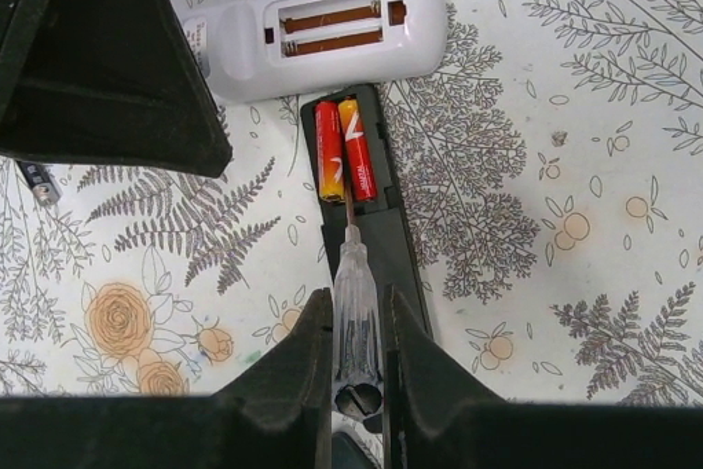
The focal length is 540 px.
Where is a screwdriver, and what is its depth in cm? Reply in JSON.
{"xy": [357, 388], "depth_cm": 12.3}
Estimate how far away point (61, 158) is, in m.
0.153
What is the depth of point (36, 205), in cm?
29.2
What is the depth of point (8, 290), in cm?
29.8
